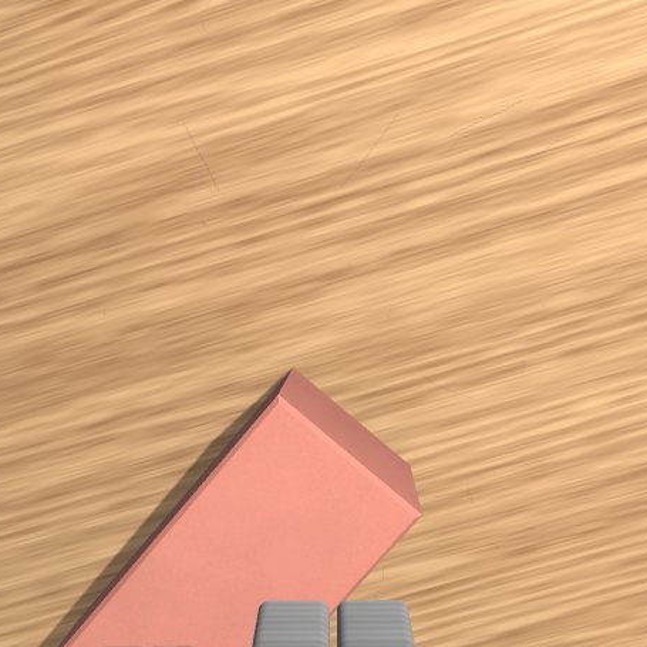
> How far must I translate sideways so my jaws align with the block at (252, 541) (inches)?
left 0.8
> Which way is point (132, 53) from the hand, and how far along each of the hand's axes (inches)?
left 2.5 / up 4.4 / forward 5.3
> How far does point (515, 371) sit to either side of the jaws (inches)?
right 2.3
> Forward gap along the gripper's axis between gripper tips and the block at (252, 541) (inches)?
3.1
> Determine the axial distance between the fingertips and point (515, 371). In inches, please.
4.9
